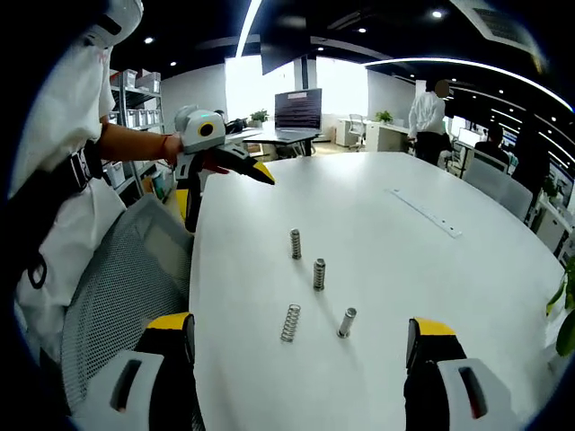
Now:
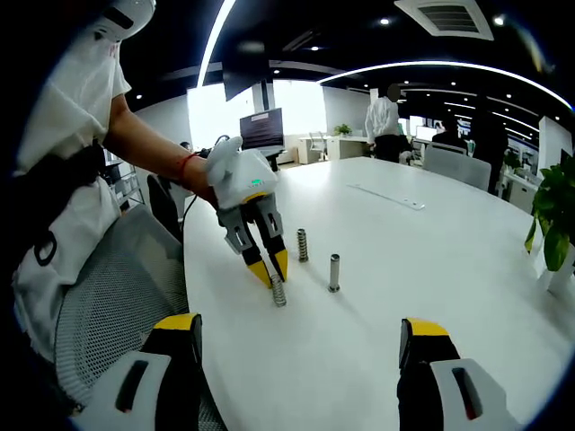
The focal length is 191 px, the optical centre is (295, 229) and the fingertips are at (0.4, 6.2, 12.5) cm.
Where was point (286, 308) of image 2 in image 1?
[292, 345]
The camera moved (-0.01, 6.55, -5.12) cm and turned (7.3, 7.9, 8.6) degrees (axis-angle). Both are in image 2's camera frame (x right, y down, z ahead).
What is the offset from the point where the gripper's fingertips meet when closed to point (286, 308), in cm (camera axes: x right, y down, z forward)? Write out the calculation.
Same point in image 1: (292, 345)
Lens distortion: too large to triangulate
Depth ~ 23.7 cm
Right of the camera ~ -1.3 cm
Down from the camera ~ 10.5 cm
Offset = (right, down, depth) - fingertips = (-1.3, 10.5, 23.7) - (0.4, 6.2, 12.5) = (-1.7, 4.3, 11.2) cm
Would the fingertips close on that exact spot? no
